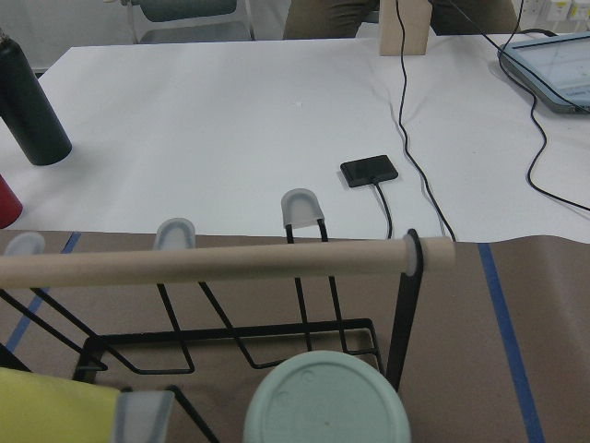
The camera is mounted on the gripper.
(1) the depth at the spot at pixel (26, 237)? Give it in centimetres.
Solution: 21.5 centimetres
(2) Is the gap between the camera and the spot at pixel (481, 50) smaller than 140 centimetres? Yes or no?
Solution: yes
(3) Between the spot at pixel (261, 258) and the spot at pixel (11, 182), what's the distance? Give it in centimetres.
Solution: 67.7 centimetres
